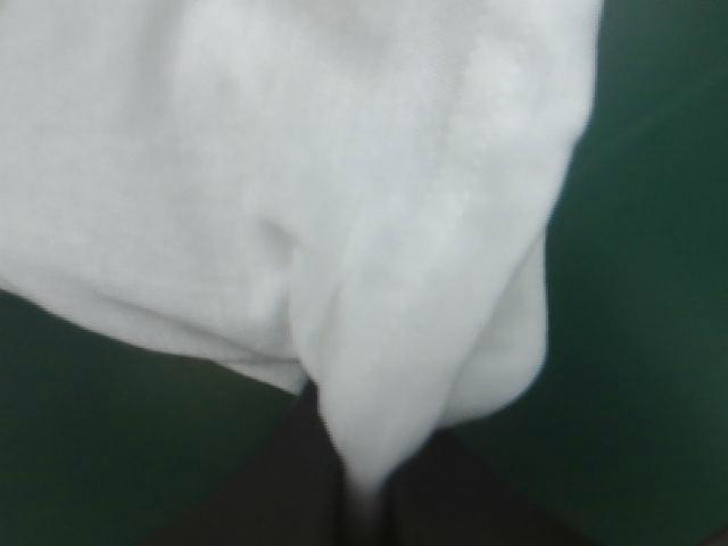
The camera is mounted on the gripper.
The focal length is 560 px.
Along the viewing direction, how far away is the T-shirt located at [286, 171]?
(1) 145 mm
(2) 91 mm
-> (2) 91 mm
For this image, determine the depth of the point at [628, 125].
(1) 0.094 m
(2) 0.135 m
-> (1) 0.094 m
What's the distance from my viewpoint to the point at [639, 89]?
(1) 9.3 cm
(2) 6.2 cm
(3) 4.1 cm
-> (1) 9.3 cm
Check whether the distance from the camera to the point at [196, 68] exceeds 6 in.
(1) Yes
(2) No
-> (2) No
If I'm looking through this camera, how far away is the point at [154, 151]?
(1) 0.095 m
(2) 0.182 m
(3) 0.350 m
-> (1) 0.095 m
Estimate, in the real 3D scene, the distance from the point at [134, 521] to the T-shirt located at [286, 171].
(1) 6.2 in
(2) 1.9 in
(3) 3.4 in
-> (3) 3.4 in
